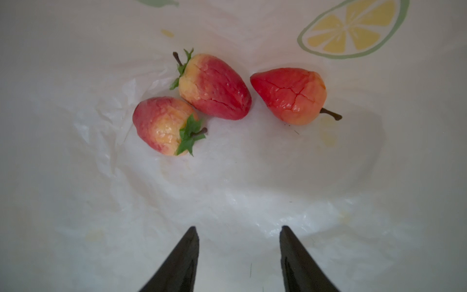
Reaching the big strawberry located at x=211, y=85 means the fingers travel 0.8 in to the left, 2.5 in up and 3.5 in forward.
